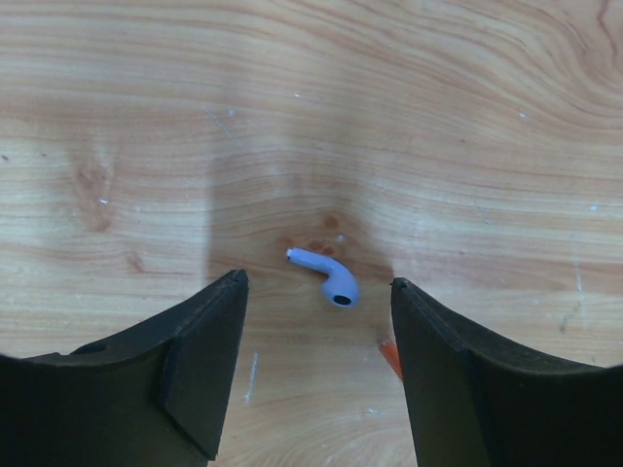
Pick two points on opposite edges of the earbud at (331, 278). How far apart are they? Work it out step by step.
Real size ≈ 3.0 cm
Endpoints: (304, 249), (355, 303)
Apparent size = √((355 − 304)² + (303 − 249)²) = 74 px
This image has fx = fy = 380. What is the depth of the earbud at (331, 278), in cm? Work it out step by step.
Depth = focal length × real size / apparent size = 380 × 3.0 / 74 = 15.4 cm
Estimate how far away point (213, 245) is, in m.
0.149
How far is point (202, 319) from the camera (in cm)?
9.8
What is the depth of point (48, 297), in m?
0.149
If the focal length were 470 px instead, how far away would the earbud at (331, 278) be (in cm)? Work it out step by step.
Depth = focal length × real size / apparent size = 470 × 3.0 / 74 = 19.1 cm
